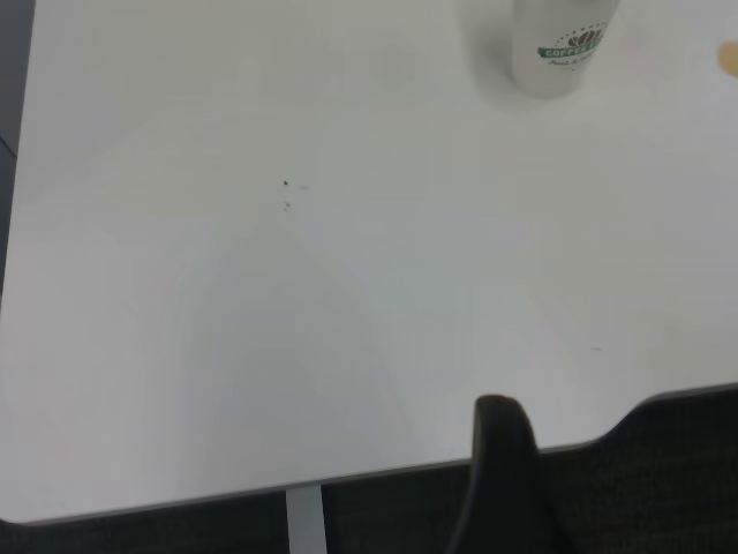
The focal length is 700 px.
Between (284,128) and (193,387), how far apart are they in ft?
0.748

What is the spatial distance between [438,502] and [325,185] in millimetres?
951

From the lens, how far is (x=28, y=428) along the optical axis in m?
0.484

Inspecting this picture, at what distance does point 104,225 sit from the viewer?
21.77 inches

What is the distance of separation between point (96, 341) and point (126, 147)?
17.2 cm

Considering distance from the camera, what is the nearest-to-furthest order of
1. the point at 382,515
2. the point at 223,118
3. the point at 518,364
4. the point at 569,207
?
the point at 518,364 → the point at 569,207 → the point at 223,118 → the point at 382,515

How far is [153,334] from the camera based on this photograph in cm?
51.0

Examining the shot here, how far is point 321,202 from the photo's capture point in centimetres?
55.2

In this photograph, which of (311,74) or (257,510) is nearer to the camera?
(311,74)

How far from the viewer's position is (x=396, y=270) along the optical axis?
522 mm

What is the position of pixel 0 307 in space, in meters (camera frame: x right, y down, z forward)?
(-0.278, 0.016, 0.527)

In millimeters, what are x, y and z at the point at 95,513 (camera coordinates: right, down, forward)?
(-180, 146, 457)

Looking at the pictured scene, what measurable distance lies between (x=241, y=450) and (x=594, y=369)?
24.2 centimetres

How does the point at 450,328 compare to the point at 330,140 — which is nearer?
the point at 450,328

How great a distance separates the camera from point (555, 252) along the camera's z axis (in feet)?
1.712

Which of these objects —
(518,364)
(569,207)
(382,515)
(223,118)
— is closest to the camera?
(518,364)

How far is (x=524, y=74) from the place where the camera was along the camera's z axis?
0.577m

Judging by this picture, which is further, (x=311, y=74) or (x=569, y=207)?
(x=311, y=74)

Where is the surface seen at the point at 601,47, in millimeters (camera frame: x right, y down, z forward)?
(190, -202, 605)

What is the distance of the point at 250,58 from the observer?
2.044 ft

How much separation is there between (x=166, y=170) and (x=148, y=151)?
0.085ft

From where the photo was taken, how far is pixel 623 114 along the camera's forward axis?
57.3cm

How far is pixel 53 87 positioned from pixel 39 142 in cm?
5.9
